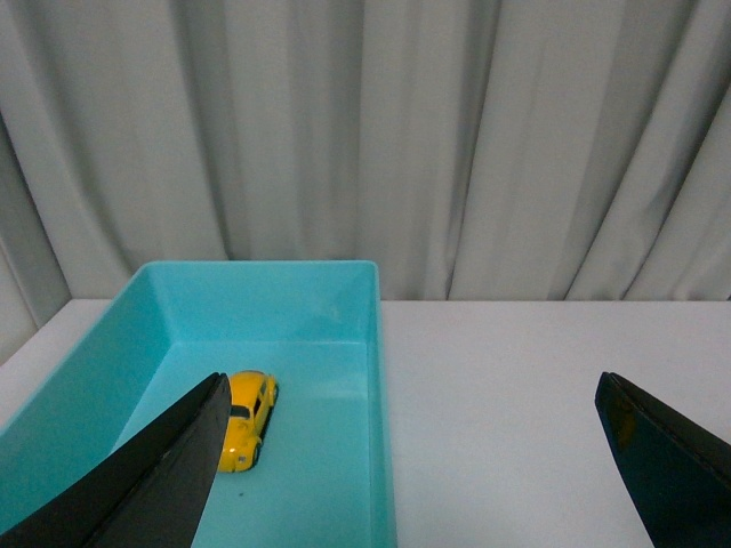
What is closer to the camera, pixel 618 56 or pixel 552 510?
pixel 552 510

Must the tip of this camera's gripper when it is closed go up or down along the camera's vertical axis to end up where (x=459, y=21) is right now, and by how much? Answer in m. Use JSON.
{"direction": "up", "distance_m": 0.250}

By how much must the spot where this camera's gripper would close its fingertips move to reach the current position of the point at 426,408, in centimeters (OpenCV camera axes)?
(5.2, 10.4, 34.6)

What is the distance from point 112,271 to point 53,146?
154 mm

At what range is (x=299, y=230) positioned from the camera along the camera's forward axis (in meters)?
0.51

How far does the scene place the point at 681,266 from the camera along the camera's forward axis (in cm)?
55.6

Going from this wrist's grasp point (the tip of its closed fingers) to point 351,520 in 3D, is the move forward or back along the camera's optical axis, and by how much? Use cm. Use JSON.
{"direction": "forward", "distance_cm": 23.3}

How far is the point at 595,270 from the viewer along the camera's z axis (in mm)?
564

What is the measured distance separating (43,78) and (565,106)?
1.646 ft

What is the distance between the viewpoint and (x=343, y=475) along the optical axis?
0.36 m

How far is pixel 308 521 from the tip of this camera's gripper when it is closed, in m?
0.28

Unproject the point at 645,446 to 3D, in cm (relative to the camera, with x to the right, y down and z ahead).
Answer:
(5.3, 3.1, 8.5)

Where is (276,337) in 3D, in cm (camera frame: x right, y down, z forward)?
(-9.9, 6.4, 51.2)

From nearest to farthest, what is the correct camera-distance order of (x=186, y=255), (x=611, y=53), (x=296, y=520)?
1. (x=296, y=520)
2. (x=611, y=53)
3. (x=186, y=255)

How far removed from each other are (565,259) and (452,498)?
33.1 cm

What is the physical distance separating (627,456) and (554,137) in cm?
43.7

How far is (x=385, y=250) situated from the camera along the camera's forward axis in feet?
1.76

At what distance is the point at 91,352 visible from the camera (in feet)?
1.22

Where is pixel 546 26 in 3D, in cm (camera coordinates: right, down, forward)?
(16.2, -22.6, 40.2)

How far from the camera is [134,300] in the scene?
1.435ft

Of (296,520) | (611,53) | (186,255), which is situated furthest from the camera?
(186,255)

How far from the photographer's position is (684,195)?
496 mm

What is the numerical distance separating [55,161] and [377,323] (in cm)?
37.8

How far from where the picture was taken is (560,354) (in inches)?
20.68

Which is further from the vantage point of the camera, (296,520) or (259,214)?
(259,214)

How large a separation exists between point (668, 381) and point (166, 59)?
603 mm

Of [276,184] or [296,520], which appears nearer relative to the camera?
[296,520]
